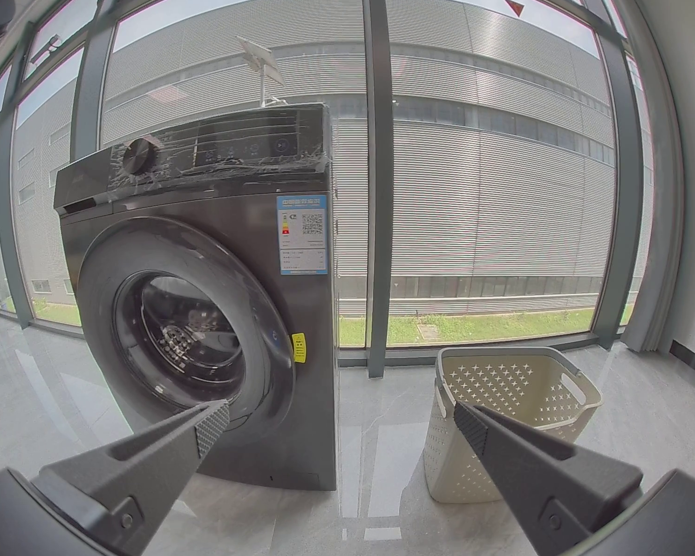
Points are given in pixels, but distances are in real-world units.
Kindly provide the distance between the point at (462, 330) and the point at (536, 131). around 100.8 centimeters
What is the distance between the camera and the point at (458, 452)? around 40.3 centimeters
What's the distance from my viewpoint to the point at (534, 243)? around 98.4 centimeters
Which lies at a shorter distance from the camera: the point at (393, 454) or the point at (365, 166)? the point at (393, 454)
In this image, which is closer: the point at (354, 421) or the point at (462, 330)? the point at (354, 421)
Q: distance between the point at (534, 243) and the point at (458, 452)? around 102.1 centimeters
